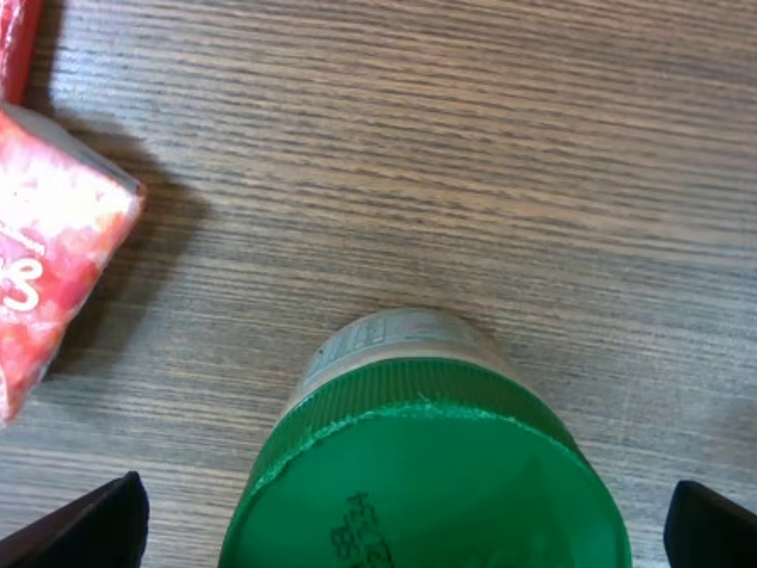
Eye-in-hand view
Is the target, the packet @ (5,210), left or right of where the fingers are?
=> left
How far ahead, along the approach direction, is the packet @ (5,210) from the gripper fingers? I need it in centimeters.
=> roughly 4.9 cm
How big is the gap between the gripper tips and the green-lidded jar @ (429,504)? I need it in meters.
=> roughly 0.017 m
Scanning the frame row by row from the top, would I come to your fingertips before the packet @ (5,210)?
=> no
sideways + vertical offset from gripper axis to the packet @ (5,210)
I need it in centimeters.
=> left 9.1 cm; up 3.9 cm
